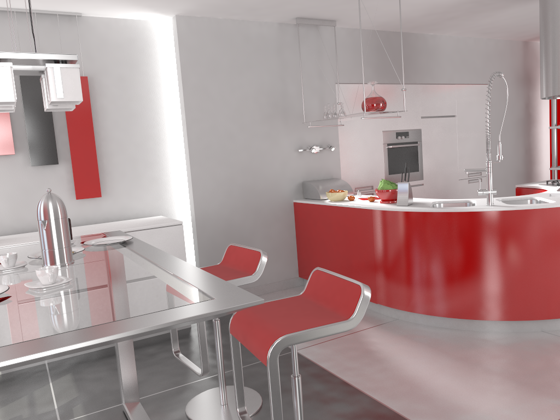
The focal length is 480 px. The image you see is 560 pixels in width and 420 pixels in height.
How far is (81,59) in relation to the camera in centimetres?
397

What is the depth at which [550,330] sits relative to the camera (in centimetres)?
335

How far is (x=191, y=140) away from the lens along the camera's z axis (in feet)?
14.1

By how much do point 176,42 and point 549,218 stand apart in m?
3.24

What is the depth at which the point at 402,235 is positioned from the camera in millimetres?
3614

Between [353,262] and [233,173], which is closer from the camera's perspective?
[353,262]

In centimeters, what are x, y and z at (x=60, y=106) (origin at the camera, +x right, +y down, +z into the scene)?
(-81, -38, 180)

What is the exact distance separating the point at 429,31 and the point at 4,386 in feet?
17.3

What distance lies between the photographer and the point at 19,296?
1380 millimetres

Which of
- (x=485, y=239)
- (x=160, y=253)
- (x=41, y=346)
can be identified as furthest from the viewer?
(x=485, y=239)

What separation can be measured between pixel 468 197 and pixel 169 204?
3801 mm

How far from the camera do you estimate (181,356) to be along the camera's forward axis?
2.64m

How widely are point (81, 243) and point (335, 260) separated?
2.55 m

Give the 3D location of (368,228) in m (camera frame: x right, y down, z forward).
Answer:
(0.71, 0.15, 3.89)

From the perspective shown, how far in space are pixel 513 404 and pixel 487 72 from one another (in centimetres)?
483

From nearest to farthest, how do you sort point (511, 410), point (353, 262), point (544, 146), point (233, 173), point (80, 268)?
point (80, 268) → point (511, 410) → point (353, 262) → point (233, 173) → point (544, 146)

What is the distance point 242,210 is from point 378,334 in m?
1.77

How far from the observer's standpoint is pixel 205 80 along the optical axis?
4.33 meters

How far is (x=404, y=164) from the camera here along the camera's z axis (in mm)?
5573

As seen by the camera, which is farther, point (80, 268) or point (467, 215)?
point (467, 215)

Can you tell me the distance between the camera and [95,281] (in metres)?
1.50

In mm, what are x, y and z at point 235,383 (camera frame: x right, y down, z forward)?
(-182, 710, 1984)
